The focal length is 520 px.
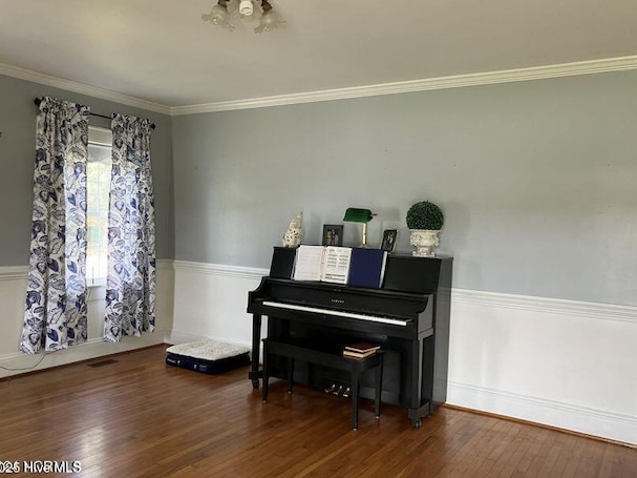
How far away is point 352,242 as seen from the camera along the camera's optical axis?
4.32m

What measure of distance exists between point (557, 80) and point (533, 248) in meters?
1.14

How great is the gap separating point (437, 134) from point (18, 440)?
3398mm

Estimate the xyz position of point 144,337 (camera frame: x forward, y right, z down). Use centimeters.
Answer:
(520, -174, 99)

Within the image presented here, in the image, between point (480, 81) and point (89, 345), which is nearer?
point (480, 81)

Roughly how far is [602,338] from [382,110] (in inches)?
89.1

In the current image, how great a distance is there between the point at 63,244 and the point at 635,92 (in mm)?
4335

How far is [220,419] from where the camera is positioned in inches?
135

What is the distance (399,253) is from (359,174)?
729 mm

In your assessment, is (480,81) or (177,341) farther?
(177,341)

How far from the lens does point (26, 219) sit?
418 centimetres

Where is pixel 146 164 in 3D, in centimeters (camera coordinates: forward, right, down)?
(502, -166, -72)

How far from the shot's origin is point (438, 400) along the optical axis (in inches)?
148

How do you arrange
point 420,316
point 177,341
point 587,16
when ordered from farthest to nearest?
point 177,341
point 420,316
point 587,16

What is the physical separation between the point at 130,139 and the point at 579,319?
158 inches

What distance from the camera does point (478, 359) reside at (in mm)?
3780

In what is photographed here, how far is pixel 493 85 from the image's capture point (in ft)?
12.3

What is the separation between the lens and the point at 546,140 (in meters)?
3.56

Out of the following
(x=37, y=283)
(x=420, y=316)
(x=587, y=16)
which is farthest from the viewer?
(x=37, y=283)

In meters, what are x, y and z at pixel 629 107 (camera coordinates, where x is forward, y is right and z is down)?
(3.33, 1.96, -0.83)

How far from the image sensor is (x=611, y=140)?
11.1 feet

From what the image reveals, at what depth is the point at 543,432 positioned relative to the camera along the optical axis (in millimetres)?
3451

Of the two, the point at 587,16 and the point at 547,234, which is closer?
the point at 587,16
